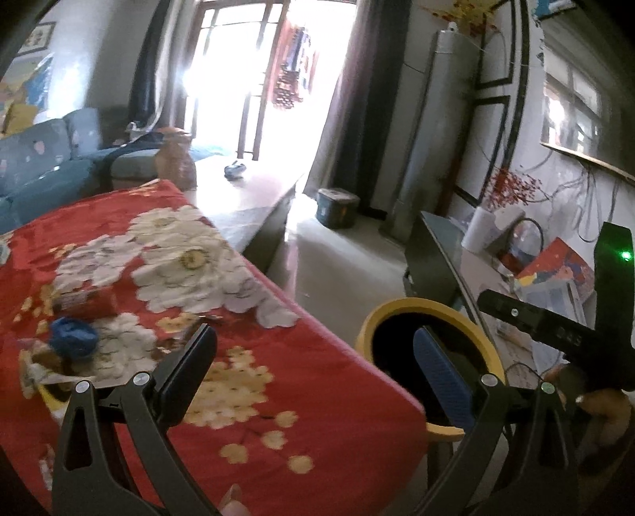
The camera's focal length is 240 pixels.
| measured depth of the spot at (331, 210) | 1.77 metres |
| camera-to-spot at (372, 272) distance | 1.44 metres |
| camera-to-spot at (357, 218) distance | 2.09 metres |
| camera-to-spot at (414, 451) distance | 0.15 metres |
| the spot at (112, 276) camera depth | 0.23 metres |
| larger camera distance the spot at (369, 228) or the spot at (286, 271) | the spot at (369, 228) |
